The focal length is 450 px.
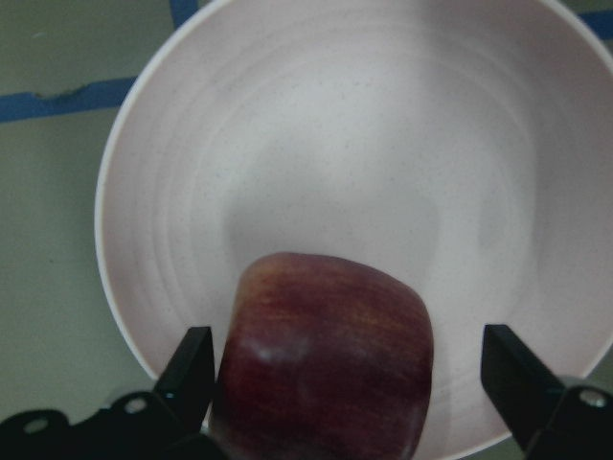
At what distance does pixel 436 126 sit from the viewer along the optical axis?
0.544 ft

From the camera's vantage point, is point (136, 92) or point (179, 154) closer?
point (136, 92)

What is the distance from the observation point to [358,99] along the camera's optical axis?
0.533 ft

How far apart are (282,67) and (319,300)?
84 millimetres

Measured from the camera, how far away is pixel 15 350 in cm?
20.5

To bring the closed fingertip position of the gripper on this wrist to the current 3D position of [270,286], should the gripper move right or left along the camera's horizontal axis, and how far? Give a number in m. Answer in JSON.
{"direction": "left", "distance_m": 0.024}

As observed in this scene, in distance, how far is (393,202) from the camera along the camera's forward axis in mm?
176

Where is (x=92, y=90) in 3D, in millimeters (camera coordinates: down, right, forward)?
(-51, -82, 165)

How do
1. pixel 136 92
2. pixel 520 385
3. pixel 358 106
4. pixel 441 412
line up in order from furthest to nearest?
pixel 441 412, pixel 358 106, pixel 136 92, pixel 520 385

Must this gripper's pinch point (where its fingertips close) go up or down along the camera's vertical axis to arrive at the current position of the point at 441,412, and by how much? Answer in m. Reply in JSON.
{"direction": "down", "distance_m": 0.041}

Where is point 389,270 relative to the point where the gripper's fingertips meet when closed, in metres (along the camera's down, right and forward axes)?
(-0.021, 0.019, 0.026)

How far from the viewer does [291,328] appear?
11.8cm

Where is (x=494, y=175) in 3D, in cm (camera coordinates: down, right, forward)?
(-2.0, 6.9, 17.2)

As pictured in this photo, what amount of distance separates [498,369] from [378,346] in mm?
39

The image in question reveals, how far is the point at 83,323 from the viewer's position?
200 mm

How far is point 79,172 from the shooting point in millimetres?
176

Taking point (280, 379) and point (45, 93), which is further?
point (45, 93)

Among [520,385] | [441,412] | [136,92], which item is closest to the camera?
[520,385]

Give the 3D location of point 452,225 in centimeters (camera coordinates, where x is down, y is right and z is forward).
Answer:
(-0.1, 5.5, 17.9)

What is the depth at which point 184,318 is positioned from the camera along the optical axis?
7.21 inches

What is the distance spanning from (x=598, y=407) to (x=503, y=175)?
0.098 m

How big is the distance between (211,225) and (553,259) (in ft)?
0.448

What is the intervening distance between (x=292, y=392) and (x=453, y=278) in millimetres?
97

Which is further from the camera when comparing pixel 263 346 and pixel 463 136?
pixel 463 136

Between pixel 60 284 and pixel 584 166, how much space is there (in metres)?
0.214

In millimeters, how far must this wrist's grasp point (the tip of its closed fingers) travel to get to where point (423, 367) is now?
38

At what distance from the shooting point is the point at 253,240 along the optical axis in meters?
0.181
